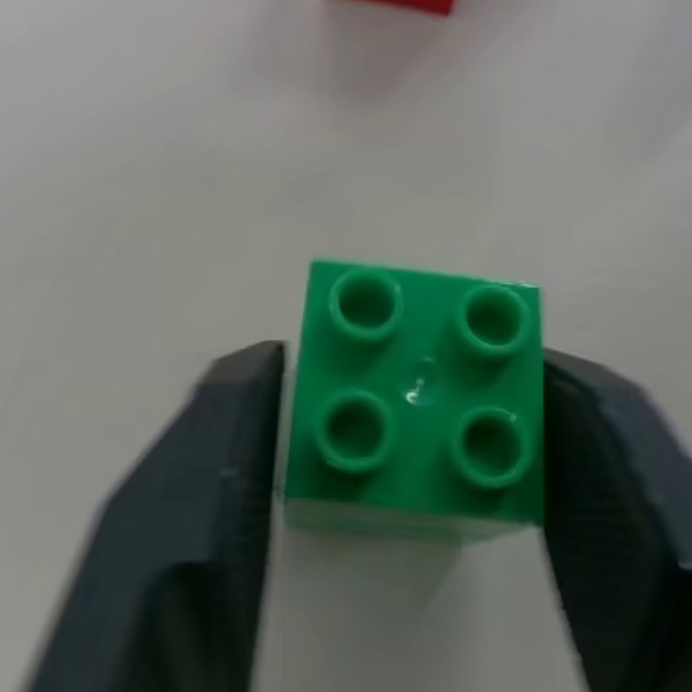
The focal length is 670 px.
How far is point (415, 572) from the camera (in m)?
0.09
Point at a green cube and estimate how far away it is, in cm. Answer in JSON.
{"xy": [415, 430], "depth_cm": 8.5}
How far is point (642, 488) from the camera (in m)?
0.07
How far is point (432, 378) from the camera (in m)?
0.09
